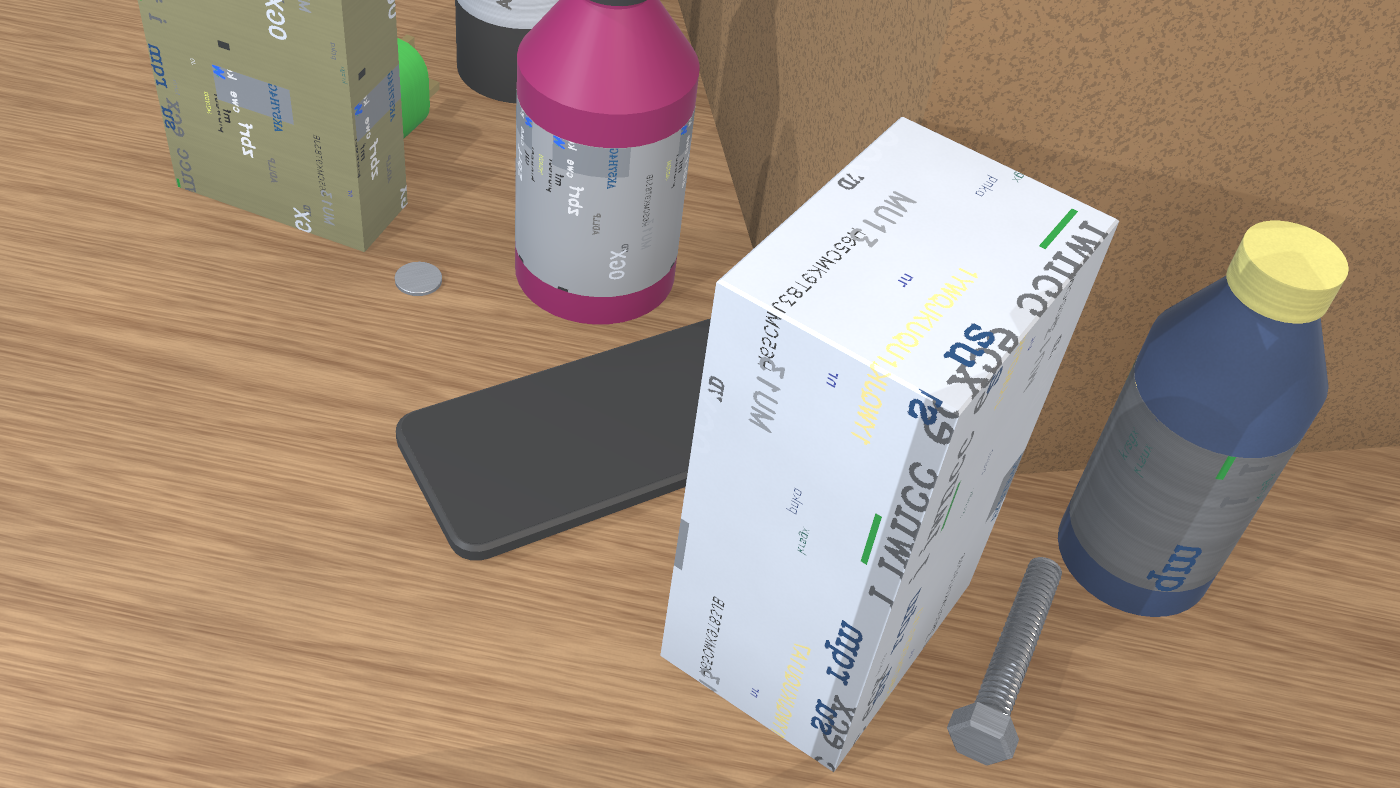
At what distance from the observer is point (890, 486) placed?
1.123 feet

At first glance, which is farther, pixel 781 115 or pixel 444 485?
pixel 781 115

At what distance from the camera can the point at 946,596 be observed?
452 millimetres

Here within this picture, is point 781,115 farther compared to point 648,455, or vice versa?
point 781,115

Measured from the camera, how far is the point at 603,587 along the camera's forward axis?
0.473 m

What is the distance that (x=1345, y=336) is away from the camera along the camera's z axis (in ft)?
1.642

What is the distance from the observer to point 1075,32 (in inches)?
15.02

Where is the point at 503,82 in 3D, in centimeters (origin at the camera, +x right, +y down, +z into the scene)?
(-9.0, -14.3, 64.5)

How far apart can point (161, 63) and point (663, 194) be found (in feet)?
0.662

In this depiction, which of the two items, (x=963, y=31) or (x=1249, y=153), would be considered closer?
(x=963, y=31)

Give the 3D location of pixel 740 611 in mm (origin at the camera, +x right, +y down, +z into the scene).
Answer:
(12, 64, 413)

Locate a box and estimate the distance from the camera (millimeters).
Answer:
(867, 426), 335 millimeters

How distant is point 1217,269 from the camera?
0.462 m

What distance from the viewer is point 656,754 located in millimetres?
433

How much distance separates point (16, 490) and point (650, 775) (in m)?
0.236

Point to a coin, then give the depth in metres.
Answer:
(418, 278), 0.563 metres

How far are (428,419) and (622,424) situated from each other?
2.74 inches

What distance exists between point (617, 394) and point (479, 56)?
20.6 cm

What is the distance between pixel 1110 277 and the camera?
1.496 feet
